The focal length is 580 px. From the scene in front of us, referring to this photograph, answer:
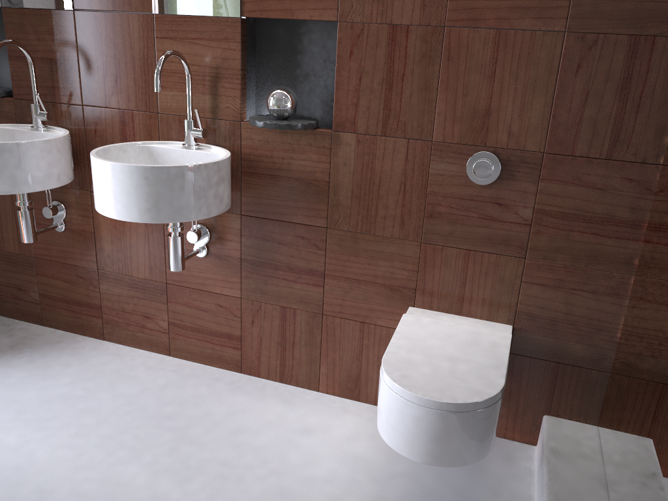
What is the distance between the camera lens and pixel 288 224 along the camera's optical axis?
196 cm

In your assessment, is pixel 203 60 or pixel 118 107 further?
pixel 118 107

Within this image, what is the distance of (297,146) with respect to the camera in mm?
1861

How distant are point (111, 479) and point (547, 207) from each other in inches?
58.1

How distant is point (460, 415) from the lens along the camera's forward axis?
1.36m

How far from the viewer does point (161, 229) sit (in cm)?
213

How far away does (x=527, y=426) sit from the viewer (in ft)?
6.19

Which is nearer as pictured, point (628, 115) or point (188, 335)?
point (628, 115)

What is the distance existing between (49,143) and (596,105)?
5.49ft

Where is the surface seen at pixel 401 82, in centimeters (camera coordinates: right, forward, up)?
(20, 169, 49)

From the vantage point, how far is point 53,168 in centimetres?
194

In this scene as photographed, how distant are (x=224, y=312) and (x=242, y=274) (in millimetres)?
182

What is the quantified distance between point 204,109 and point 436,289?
97cm

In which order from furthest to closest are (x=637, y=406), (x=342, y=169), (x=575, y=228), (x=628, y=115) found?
(x=342, y=169) → (x=575, y=228) → (x=628, y=115) → (x=637, y=406)

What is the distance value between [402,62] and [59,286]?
166 centimetres

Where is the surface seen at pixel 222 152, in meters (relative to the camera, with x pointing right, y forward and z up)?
(-0.36, 1.88, 0.32)

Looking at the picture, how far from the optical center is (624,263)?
1638mm

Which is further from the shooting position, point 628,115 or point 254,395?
point 254,395

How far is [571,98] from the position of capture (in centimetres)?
155

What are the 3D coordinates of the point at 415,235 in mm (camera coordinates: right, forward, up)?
(256, 1826, 46)

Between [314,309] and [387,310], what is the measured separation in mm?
264

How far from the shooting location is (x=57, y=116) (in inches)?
83.8

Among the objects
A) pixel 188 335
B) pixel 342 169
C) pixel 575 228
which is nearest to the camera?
pixel 575 228
